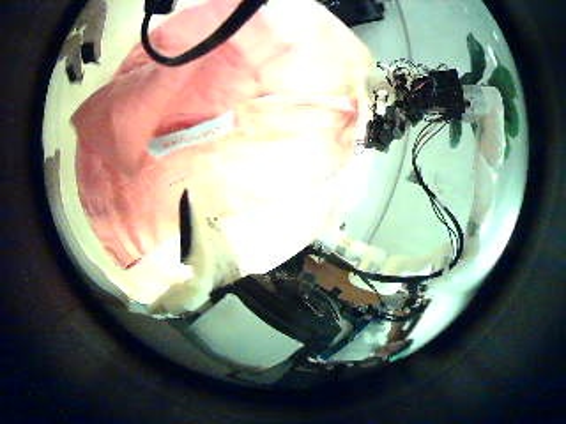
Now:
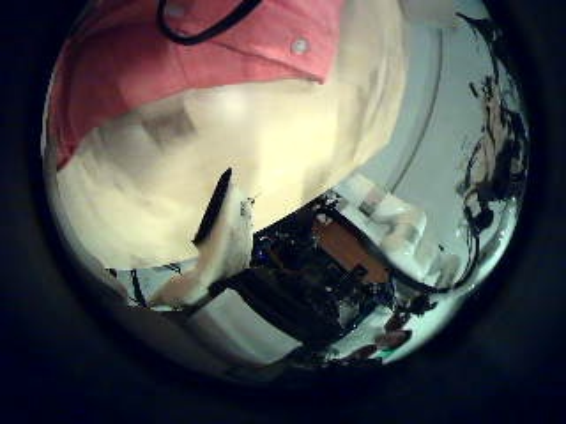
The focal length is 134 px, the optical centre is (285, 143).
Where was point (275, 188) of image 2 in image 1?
[280, 247]
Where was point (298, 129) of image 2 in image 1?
[291, 222]
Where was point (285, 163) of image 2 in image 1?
[285, 236]
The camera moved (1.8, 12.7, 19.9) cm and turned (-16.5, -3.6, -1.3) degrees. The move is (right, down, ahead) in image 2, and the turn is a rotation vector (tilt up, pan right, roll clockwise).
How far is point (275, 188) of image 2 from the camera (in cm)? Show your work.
Same point in image 1: (280, 247)
Lens distortion: too large to triangulate
Depth by eye ~ 19.1 cm
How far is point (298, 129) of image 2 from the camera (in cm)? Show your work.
Same point in image 1: (291, 222)
Lens distortion: too large to triangulate
Depth by eye ~ 16.5 cm
